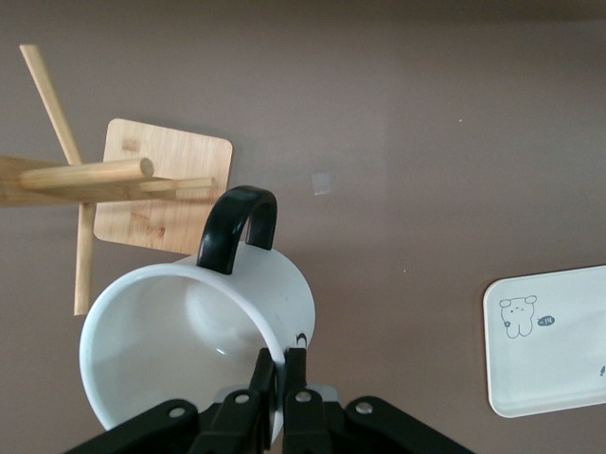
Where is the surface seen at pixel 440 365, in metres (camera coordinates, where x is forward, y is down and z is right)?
(0.550, 0.203, 0.203)

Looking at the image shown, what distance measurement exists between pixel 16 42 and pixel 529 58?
679mm

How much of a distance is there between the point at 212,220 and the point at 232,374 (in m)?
0.111

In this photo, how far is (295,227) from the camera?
1.670 feet

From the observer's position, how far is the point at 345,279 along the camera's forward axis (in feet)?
1.716

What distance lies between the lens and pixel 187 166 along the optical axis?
0.479 m

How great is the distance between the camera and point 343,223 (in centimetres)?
51.4

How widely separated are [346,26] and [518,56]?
9.78 inches

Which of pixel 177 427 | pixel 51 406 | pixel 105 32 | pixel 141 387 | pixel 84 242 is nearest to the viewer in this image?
pixel 177 427

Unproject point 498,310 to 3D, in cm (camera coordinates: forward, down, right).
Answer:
(54.7, 11.9, 28.9)

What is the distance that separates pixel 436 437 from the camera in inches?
3.75

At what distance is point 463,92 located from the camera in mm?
510

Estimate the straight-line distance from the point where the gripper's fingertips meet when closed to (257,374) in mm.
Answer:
30

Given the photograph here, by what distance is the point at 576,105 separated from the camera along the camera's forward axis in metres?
0.527

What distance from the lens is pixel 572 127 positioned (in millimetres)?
530

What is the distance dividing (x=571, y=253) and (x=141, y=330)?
0.610m

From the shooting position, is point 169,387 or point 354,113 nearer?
point 169,387

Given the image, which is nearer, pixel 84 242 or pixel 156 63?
pixel 84 242

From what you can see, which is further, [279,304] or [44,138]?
[44,138]

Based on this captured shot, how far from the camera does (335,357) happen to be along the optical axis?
21.02 inches

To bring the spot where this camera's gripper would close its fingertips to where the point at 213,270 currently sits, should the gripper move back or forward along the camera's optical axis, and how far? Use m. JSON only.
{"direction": "back", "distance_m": 0.026}

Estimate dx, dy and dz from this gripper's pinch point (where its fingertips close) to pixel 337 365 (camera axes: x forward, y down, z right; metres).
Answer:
(0.371, 0.134, 0.056)

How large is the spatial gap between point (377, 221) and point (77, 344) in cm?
44.9

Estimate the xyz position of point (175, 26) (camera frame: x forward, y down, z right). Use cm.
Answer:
(46.7, -26.4, -16.7)

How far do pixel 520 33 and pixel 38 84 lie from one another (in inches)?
22.69

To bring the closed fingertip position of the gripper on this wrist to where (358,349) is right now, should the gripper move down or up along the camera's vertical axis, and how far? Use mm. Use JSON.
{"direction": "down", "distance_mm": 111}

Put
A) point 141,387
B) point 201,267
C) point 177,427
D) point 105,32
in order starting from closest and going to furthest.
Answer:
point 177,427 → point 201,267 → point 141,387 → point 105,32
